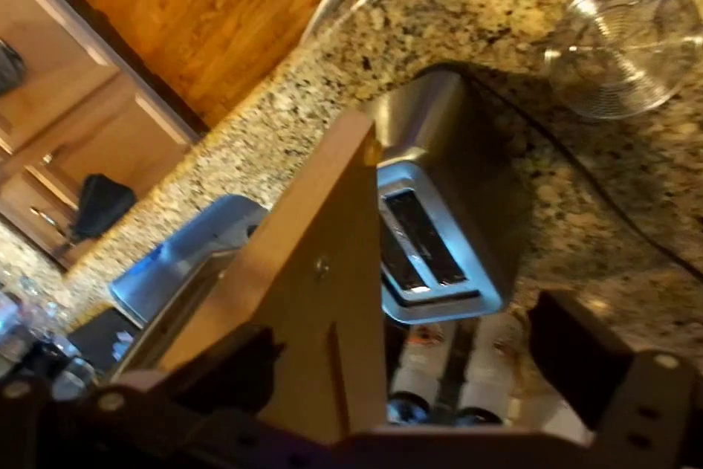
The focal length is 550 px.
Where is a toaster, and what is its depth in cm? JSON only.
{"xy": [453, 201], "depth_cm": 61.9}
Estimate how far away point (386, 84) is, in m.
0.756
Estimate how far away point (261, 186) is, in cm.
97.7
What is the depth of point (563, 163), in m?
0.737
